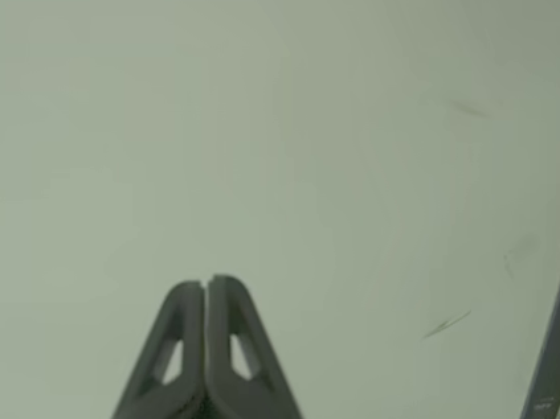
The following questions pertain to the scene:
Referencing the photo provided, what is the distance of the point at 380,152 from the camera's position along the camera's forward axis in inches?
24.09

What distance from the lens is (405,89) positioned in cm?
58.5

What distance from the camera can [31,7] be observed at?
0.477 m

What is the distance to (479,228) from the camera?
0.682m

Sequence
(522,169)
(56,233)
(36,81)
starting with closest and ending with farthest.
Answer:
(36,81), (56,233), (522,169)

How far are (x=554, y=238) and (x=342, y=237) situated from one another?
223mm

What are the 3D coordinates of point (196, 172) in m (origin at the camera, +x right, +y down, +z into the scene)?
(-0.072, -0.032, 0.579)

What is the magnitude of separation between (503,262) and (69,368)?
465 millimetres

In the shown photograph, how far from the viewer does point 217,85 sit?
0.544m

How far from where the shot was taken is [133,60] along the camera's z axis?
516 mm

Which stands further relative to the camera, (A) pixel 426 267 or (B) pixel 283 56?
(A) pixel 426 267

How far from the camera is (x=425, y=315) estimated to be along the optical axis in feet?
2.395

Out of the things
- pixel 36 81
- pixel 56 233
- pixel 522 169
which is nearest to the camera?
pixel 36 81

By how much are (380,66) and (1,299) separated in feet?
1.308

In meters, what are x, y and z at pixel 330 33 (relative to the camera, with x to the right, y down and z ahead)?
(0.039, -0.138, 0.545)

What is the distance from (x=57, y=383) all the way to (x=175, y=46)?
377mm

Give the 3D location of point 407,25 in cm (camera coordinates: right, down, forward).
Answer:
(9.9, -14.4, 55.7)

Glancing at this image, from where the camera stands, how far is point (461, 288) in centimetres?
72.0

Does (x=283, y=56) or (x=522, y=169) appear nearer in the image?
(x=283, y=56)

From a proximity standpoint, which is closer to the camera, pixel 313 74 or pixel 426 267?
pixel 313 74

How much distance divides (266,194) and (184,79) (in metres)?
0.134

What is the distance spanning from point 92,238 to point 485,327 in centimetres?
44.6

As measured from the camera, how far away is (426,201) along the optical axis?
2.139 ft
